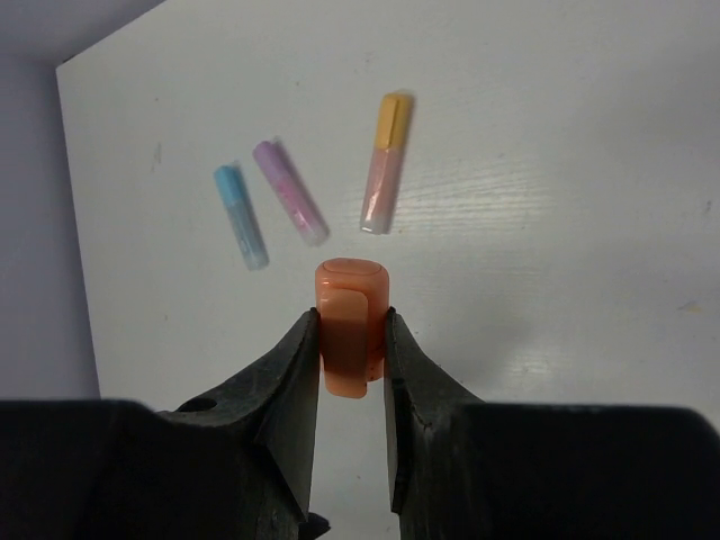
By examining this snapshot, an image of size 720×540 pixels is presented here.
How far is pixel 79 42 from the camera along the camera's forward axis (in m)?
0.63

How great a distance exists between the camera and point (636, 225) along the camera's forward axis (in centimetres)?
29.0

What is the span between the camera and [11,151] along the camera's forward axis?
66.2 cm

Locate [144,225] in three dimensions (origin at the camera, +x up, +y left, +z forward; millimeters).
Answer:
(58, 307, 600)

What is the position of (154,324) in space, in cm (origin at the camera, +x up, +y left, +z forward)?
(-7.9, 30.1, 61.6)

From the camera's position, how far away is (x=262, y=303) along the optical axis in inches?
19.31

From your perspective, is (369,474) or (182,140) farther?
(182,140)

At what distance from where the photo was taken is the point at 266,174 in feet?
1.46

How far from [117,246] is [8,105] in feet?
0.91

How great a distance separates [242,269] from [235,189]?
0.296 feet

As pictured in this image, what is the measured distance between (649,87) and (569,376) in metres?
0.20

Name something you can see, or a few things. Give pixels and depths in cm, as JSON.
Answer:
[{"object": "yellow cap", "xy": [392, 120], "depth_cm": 36.0}, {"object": "orange pen cap", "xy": [351, 321], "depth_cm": 13.5}]

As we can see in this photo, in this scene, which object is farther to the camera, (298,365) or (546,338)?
(546,338)

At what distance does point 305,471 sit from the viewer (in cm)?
10.9

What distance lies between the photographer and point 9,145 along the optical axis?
660mm

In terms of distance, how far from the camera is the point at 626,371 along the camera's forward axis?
303mm

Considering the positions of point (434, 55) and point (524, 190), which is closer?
point (524, 190)

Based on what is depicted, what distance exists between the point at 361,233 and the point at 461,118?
5.22 inches
